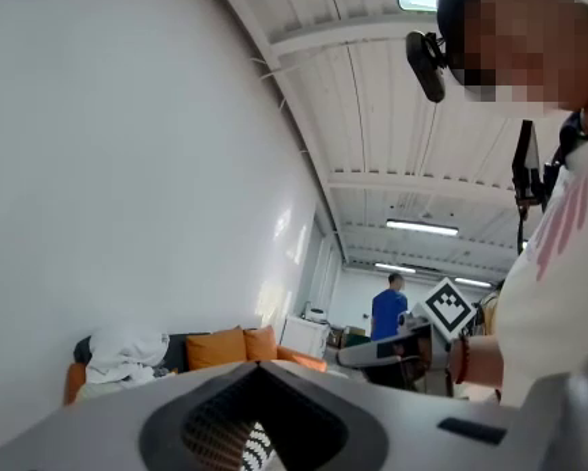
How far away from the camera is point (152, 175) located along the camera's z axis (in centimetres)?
75.7

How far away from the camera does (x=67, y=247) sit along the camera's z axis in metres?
0.436

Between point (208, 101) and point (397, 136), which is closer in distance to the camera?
point (208, 101)

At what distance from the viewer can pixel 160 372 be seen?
605 millimetres

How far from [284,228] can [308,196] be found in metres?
0.879

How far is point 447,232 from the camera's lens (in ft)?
9.185

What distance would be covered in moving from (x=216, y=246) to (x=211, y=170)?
0.450 m

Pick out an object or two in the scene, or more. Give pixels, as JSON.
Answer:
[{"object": "distant person", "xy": [390, 310]}]

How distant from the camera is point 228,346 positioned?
3.361 feet

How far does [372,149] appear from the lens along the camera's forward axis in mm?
2354

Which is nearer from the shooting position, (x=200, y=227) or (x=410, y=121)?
(x=200, y=227)

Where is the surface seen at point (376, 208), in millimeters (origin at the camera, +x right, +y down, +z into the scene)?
(1436, -483, 3547)

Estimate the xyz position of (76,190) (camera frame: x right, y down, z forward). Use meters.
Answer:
(-0.721, -0.184, 0.464)

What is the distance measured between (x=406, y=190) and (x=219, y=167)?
7.829 ft

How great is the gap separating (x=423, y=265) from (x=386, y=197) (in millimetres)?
2948

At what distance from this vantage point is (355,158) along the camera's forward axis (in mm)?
2564

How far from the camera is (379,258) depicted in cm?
519.5

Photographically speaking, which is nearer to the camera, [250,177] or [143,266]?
[143,266]
